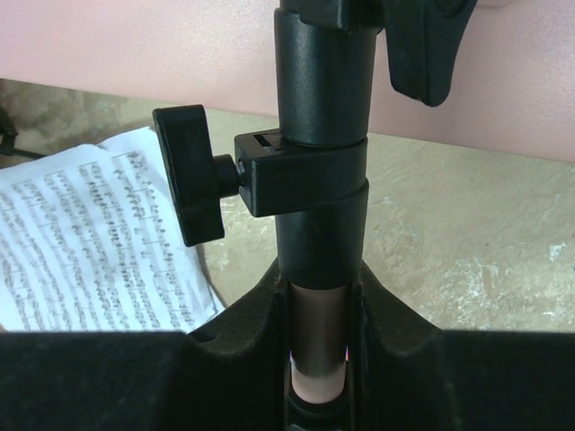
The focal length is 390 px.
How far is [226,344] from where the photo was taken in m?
0.07

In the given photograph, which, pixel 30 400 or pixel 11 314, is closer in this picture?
pixel 30 400

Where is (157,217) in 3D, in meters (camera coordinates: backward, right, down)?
(-0.342, -0.109, 0.002)

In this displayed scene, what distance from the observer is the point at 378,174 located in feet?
0.87

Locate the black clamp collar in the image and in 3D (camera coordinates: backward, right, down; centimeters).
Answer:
(305, 171), at (-8.8, 0.4, -1.0)

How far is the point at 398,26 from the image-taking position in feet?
0.23

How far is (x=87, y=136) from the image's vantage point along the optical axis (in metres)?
0.37

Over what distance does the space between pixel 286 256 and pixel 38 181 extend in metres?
0.36

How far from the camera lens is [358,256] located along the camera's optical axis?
0.11m

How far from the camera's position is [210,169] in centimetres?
8.9

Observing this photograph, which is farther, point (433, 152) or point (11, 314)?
point (11, 314)

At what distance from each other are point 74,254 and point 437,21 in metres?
0.42

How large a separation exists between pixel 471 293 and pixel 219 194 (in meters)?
0.22

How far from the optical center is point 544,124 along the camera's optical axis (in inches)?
4.64

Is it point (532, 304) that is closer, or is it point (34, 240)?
point (532, 304)

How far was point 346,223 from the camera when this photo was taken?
9.8cm

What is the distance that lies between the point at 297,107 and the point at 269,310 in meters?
0.05

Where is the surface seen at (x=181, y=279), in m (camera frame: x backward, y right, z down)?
(-0.354, -0.093, 0.057)
